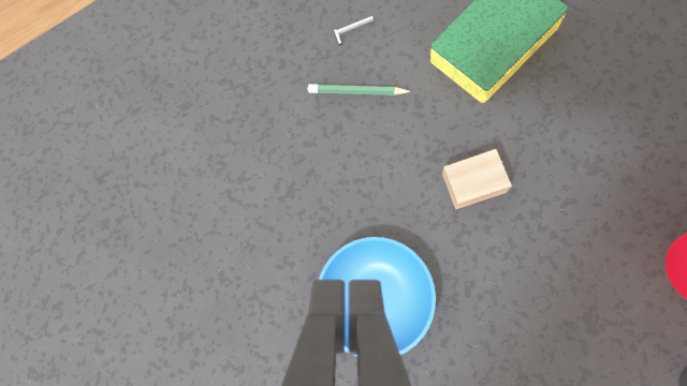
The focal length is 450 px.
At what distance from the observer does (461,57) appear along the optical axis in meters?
0.417

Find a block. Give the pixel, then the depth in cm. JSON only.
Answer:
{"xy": [476, 179], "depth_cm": 39.5}

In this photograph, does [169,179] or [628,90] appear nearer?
[628,90]

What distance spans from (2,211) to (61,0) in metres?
1.286

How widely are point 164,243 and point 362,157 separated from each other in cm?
22.2

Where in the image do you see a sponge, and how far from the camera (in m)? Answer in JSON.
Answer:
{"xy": [494, 42], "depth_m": 0.415}

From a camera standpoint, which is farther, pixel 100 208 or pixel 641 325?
pixel 100 208

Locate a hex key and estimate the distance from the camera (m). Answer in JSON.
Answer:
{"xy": [349, 28], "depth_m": 0.476}

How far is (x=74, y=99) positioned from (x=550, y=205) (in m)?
0.526

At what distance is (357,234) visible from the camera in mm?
432

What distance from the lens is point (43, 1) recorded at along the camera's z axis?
4.872ft

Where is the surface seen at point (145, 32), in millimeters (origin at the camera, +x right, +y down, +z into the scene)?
(-231, -187, 525)

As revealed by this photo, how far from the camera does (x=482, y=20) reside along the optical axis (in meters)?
0.421

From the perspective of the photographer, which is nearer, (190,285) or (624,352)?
(624,352)

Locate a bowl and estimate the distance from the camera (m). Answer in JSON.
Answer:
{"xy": [397, 284], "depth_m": 0.412}

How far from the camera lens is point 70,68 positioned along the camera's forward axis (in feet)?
1.745

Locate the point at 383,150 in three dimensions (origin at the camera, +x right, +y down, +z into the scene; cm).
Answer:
(4.0, -4.2, 44.5)

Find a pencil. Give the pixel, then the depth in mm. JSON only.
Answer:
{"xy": [355, 89], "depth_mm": 455}

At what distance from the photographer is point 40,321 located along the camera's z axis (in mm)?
469

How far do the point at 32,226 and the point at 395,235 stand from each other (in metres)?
0.397

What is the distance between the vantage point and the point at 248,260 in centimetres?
44.5

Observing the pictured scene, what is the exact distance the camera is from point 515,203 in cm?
41.4
